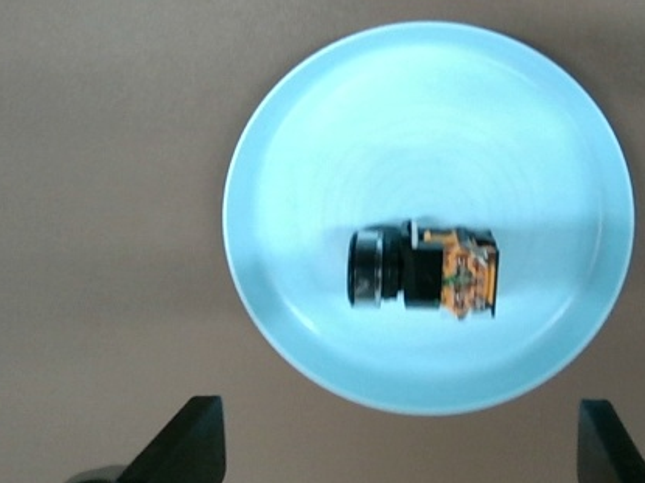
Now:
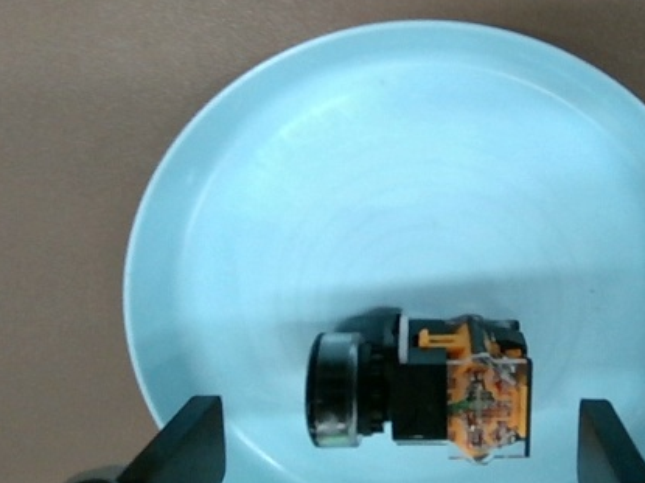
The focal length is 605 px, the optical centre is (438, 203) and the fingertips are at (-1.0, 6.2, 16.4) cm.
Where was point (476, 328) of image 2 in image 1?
[462, 233]
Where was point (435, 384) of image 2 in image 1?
[435, 264]
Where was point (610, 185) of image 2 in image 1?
[558, 141]
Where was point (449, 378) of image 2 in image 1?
[444, 260]
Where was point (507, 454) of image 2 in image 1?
[480, 315]
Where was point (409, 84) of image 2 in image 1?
[425, 65]
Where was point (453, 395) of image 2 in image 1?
[446, 271]
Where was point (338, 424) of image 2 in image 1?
[369, 289]
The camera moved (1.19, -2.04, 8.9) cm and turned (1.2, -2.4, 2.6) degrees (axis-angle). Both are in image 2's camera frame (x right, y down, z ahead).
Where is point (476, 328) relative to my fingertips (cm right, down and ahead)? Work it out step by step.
Same point in image 1: (462, 233)
Lens distortion: small
Corrected for the turn = (462, 233) rotated by (-1.2, 2.4, -2.6) degrees = (489, 244)
Parallax in y = 244 - 328 = -84 px
Pixels from centre = 244 - 203 = 41 px
Depth = (focal length * move down - pixels from centre * move ahead) / parallax = (605 * (-2.04) - 41 * 8.9) / (-84) = (-1234.2 - 364.9) / (-84) = -1599.1 / (-84) = 19.0 cm
Right of the camera = (x - centre x) * depth / focal length = (476 - 438) * 19.0 / 605 = 1.2 cm
Down from the camera = (y - centre y) * depth / focal length = (328 - 203) * 19.0 / 605 = 3.9 cm
From the fingertips = (right, down, depth) - fingertips = (1.2, 3.9, 19.0) - (-1.0, 6.2, 16.4) = (2.2, -2.3, 2.6) cm
Would the fingertips close on that exact spot? no
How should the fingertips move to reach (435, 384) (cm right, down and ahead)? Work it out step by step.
Same point in image 1: (435, 264)
Lens distortion: small
Corrected for the turn = (435, 264) rotated by (-1.2, 2.4, -2.6) degrees = (463, 276)
Parallax in y = 276 - 384 = -108 px
Pixels from centre = 276 - 203 = 73 px
Depth = (focal length * move down - pixels from centre * move ahead) / parallax = (605 * (-2.04) - 73 * 8.9) / (-108) = (-1234.2 - 649.7) / (-108) = -1883.9 / (-108) = 17.4 cm
Right of the camera = (x - centre x) * depth / focal length = (435 - 438) * 17.4 / 605 = -0.1 cm
Down from the camera = (y - centre y) * depth / focal length = (384 - 203) * 17.4 / 605 = 5.2 cm
From the fingertips = (right, down, depth) - fingertips = (-0.1, 5.2, 17.4) - (-1.0, 6.2, 16.4) = (0.9, -1.0, 1.0) cm
Would the fingertips close on that exact spot? maybe
